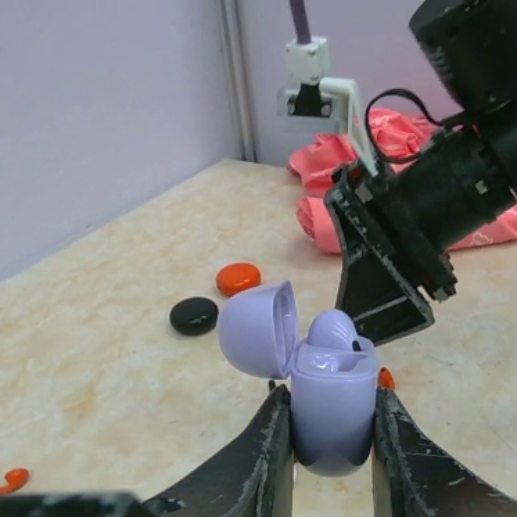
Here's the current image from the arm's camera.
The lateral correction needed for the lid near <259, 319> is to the left.
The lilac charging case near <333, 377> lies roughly 3.3 centimetres from the fingertips.
